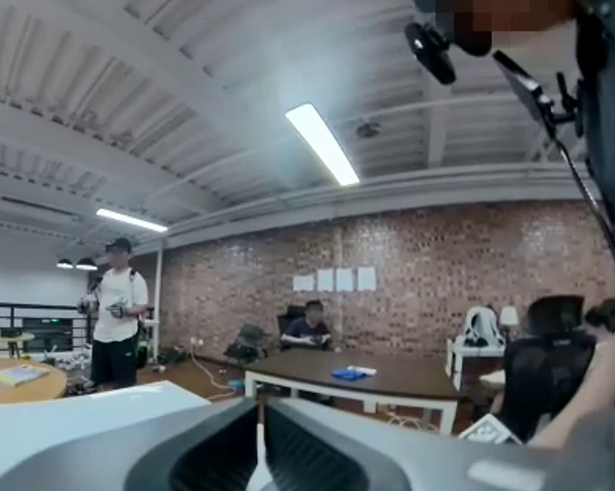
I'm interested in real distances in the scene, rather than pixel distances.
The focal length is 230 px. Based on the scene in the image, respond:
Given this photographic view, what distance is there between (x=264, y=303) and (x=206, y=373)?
1.376 metres

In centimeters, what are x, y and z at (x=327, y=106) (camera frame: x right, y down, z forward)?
(21.5, -129.0, 213.4)

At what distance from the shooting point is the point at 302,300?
3193mm

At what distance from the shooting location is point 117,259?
149.2 centimetres

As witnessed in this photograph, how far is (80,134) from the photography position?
1.719 meters

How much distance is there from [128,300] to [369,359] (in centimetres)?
185.8

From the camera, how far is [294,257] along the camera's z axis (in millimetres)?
3400

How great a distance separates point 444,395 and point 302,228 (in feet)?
9.284

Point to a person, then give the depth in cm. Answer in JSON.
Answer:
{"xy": [116, 318], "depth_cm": 133.8}

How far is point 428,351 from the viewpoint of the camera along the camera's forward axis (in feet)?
8.295

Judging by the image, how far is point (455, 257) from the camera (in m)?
2.698

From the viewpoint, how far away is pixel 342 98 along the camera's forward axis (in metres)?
2.044

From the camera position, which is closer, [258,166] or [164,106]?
[164,106]

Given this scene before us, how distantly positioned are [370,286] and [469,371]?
4.923ft

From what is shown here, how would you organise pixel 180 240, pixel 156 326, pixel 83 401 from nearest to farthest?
1. pixel 83 401
2. pixel 156 326
3. pixel 180 240

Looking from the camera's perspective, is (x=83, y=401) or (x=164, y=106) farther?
(x=164, y=106)

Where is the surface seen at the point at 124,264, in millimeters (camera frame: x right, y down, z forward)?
(-1458, 107, 1539)

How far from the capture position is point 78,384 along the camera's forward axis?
157.0 centimetres
